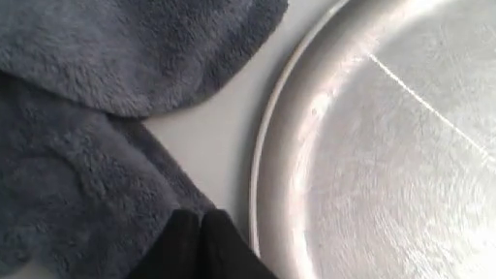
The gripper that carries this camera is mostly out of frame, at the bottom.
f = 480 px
[INFO] nearer to end effector the plate near (387, 164) vs the towel near (28, 68): The towel
